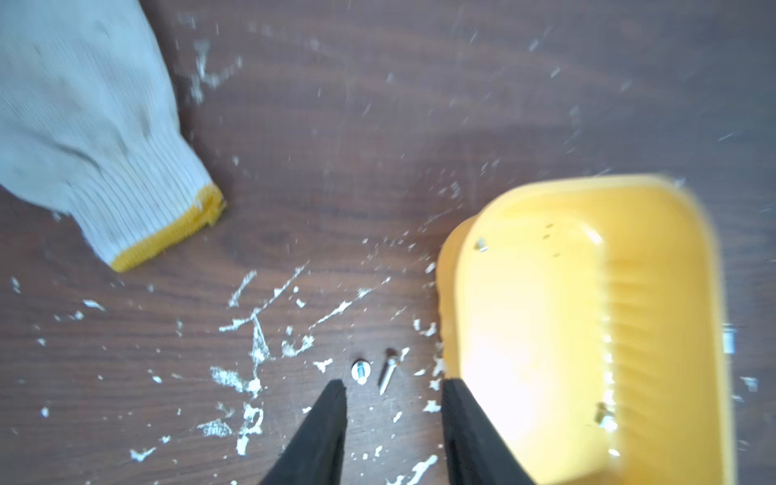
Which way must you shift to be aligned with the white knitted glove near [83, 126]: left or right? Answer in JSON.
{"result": "left"}

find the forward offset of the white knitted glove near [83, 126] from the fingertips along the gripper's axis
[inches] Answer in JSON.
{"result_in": 3.9}

